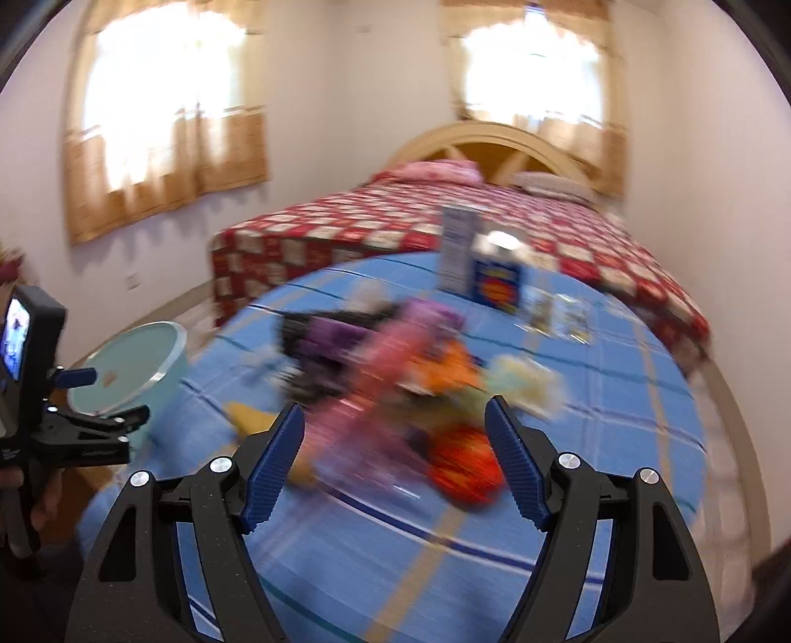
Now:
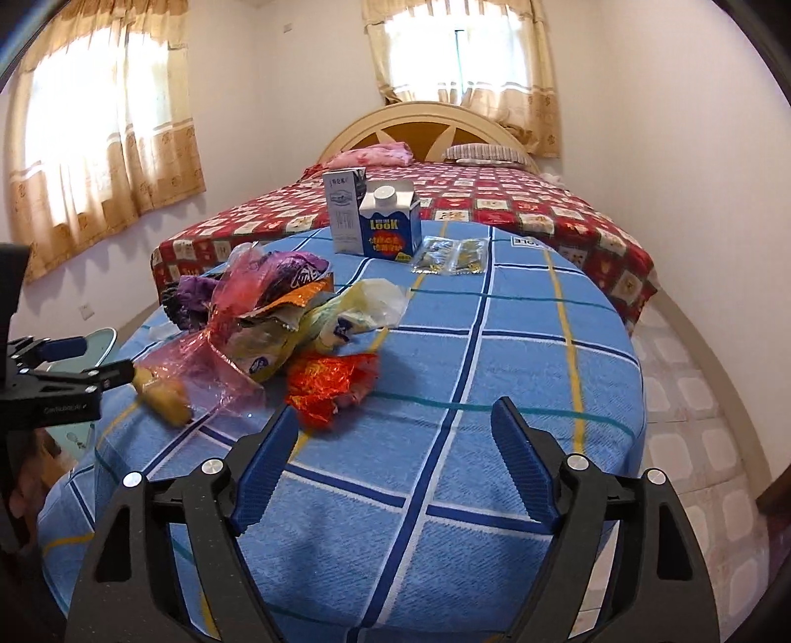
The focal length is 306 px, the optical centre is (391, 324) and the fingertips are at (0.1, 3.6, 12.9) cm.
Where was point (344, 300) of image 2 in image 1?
[523, 390]
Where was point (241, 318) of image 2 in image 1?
[407, 390]
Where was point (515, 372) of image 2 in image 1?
[621, 453]
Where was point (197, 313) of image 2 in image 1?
[329, 361]
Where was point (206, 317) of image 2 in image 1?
[341, 369]
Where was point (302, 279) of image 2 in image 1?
[444, 338]
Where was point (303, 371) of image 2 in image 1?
[453, 443]
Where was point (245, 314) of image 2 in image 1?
[410, 385]
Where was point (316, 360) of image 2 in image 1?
[467, 433]
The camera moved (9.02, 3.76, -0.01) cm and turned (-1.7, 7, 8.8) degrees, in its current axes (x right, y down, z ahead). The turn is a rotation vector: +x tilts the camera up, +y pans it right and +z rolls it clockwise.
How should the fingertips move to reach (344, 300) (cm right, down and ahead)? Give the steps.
Same point in image 1: (523, 390)
Lens distortion: small
Corrected for the turn = (523, 390) rotated by (1.7, -7, -8.8) degrees = (488, 361)
Parallax in x = 488 − 344 = 144 px
Pixels from centre = 488 − 391 = 97 px
Depth = (focal length × move right − pixels from centre × move ahead) / parallax = (306 × 9.02 − 97 × (-0.01)) / 144 = (2760.12 − (-0.97)) / 144 = 2761.09 / 144 = 19.2 cm
Right of the camera = (x − centre x) × depth / focal length = (344 − 391) × 19.2 / 306 = -2.9 cm
Down from the camera = (y − centre y) × depth / focal length = (300 − 324) × 19.2 / 306 = -1.5 cm
Offset = (right, down, depth) − fingertips = (-2.9, -1.5, 19.2) − (0.1, 3.6, 12.9) = (-3.0, -5.1, 6.3) cm
Would closing now pinch that exact spot? no
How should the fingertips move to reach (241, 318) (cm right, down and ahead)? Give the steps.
Same point in image 1: (407, 390)
Lens distortion: too large to triangulate
Estimated depth ≈ 18.6 cm
Right of the camera ≈ -9.9 cm
Down from the camera ≈ -0.4 cm
Offset = (right, down, depth) − fingertips = (-9.9, -0.4, 18.6) − (0.1, 3.6, 12.9) = (-10.0, -4.0, 5.7) cm
Would closing now pinch that exact spot? no
